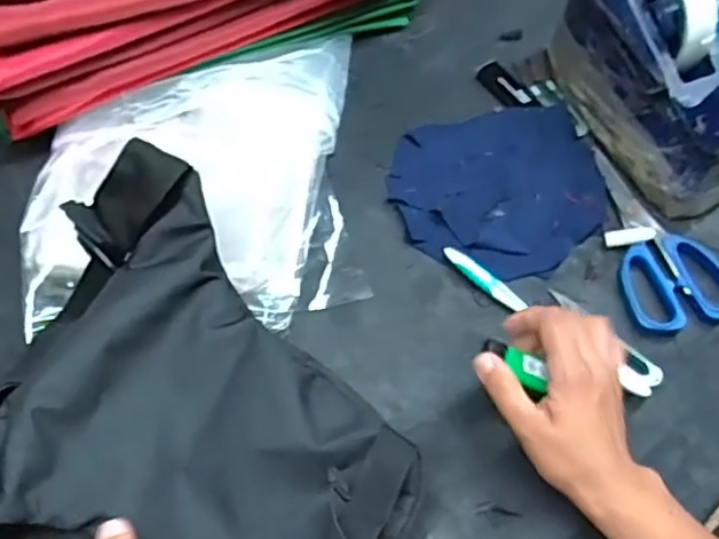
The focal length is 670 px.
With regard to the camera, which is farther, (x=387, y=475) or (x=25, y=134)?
(x=25, y=134)

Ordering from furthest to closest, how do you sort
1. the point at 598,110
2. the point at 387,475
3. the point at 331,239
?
the point at 598,110
the point at 331,239
the point at 387,475

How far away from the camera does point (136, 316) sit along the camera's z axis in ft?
1.367

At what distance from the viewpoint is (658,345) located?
1.668 ft

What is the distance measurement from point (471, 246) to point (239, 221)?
7.23 inches

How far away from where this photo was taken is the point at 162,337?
421mm

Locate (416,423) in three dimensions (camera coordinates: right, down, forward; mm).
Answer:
(41, 112, 466)

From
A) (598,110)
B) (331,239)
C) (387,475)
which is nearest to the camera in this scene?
(387,475)

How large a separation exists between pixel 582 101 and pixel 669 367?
246 millimetres

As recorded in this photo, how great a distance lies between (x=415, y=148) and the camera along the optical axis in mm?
597

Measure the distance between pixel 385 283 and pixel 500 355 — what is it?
12.5cm

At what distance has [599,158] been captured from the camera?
0.592 meters

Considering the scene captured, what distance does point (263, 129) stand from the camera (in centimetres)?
58.8

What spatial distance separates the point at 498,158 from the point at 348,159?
126 mm

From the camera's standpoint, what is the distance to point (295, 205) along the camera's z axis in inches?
21.82

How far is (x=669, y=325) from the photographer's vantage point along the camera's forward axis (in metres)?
0.511

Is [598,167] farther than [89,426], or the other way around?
[598,167]

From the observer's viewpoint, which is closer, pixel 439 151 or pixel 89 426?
pixel 89 426

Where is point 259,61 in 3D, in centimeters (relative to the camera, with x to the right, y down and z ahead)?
(-8.9, -17.7, 63.2)

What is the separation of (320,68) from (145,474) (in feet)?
1.280

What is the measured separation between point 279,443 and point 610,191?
352 mm

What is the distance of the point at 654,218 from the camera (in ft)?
1.854

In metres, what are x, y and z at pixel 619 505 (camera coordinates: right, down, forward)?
(0.156, 0.142, 0.385)
